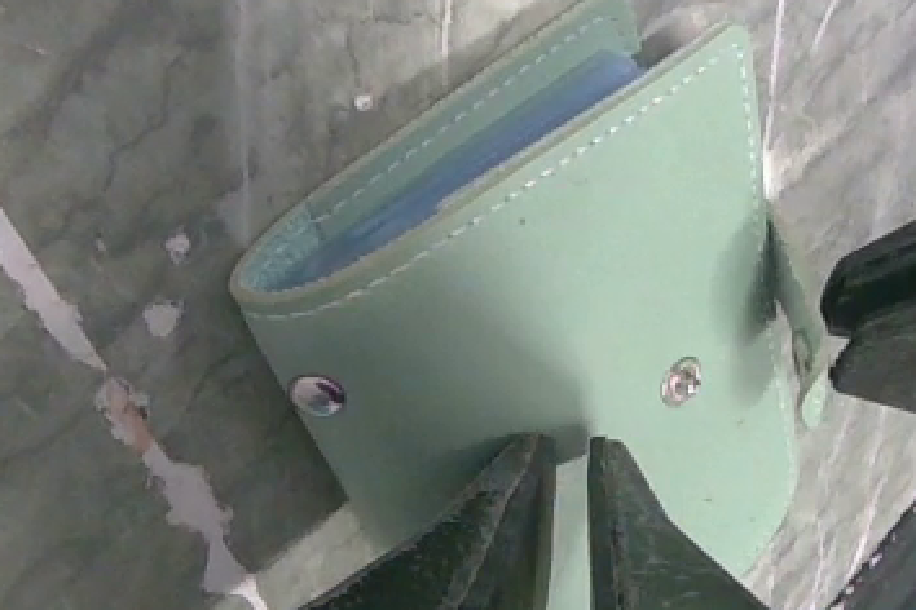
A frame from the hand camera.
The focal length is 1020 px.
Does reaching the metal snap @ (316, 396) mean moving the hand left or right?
Left, I think.
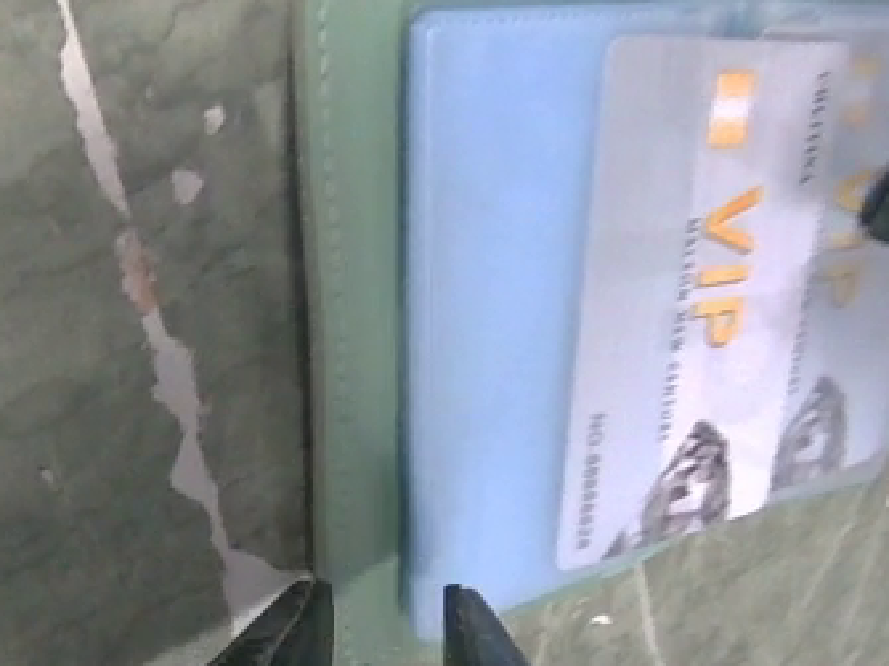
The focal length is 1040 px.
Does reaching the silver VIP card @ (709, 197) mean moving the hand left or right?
Right, I think.
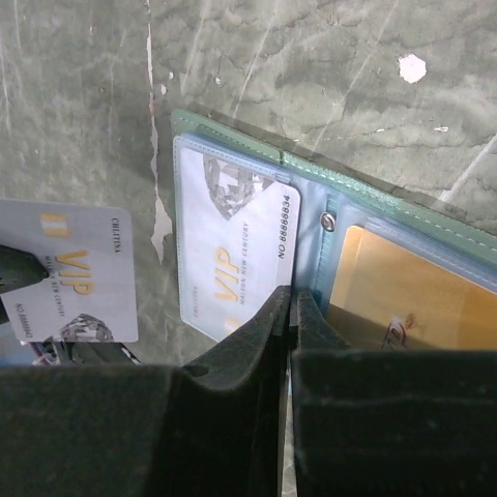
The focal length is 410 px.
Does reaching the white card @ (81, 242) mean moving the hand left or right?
Left, I think.
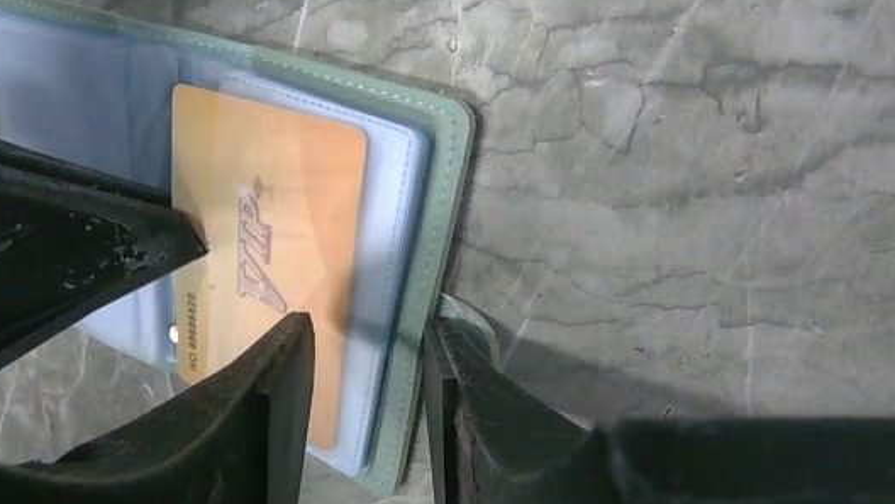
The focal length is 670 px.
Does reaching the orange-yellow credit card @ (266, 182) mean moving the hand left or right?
Left, I think.
